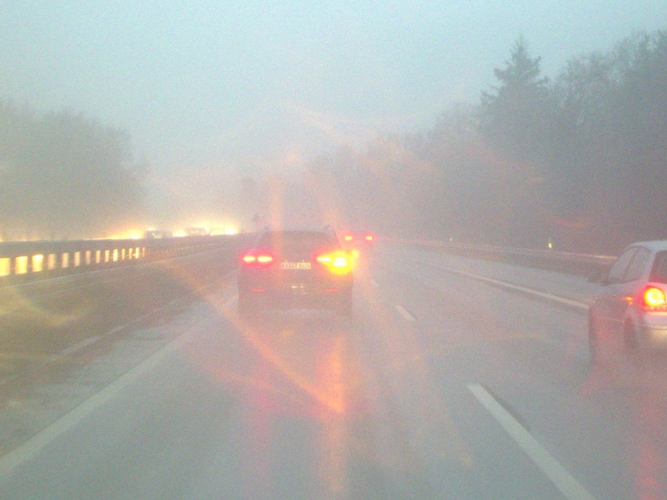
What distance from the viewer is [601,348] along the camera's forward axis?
16.1 m

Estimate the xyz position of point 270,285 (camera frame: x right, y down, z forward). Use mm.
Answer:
(-957, 535, 25859)

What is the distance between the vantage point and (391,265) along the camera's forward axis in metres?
25.9

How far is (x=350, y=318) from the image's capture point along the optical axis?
84.7 ft

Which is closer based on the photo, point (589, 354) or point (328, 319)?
point (589, 354)

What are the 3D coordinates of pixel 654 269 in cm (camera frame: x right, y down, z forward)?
(308, 19, 1623)

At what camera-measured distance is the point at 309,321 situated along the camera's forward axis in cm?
2589

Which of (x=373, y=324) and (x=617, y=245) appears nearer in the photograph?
(x=617, y=245)

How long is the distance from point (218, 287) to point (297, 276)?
1210mm

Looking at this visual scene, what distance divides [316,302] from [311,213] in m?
1.36

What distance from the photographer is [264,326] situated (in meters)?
25.9

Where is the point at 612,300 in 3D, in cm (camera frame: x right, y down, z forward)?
(268, 48, 1625)

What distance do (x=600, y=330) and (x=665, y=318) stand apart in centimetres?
63

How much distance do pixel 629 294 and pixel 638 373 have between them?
76 centimetres

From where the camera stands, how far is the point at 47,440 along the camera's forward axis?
12.1 m

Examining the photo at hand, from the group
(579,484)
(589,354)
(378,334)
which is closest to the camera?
(579,484)

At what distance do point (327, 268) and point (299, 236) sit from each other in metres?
0.65

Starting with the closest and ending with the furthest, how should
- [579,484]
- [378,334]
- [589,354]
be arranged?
[579,484] → [589,354] → [378,334]

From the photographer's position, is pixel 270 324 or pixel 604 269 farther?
pixel 270 324

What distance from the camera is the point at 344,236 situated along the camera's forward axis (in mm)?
25926

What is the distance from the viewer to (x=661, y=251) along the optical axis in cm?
1618

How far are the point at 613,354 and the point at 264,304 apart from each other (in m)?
10.3

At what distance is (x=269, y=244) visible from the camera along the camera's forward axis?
1023 inches
